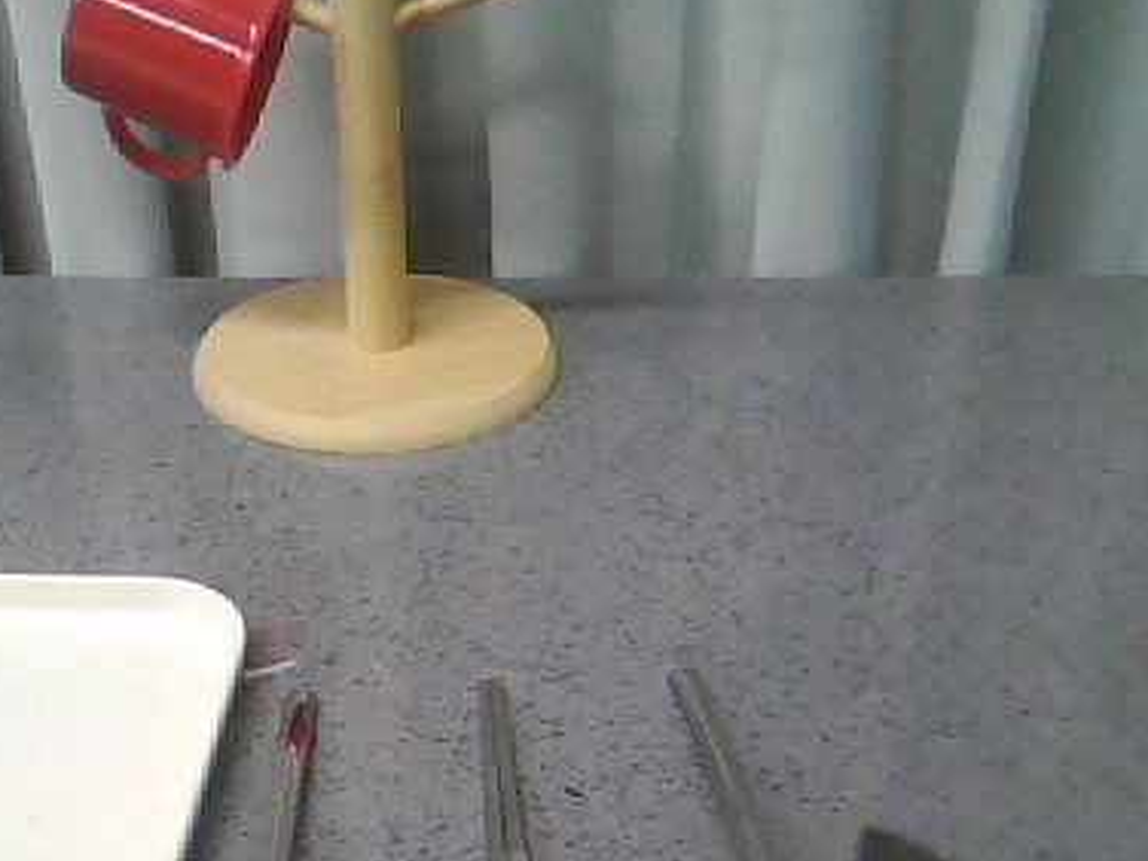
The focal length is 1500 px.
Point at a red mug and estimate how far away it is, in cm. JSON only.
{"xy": [178, 25], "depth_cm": 52.3}
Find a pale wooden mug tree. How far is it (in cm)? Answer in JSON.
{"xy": [383, 358], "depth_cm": 60.3}
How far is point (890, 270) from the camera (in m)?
0.71
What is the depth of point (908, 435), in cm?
56.5
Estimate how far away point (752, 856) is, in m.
0.38
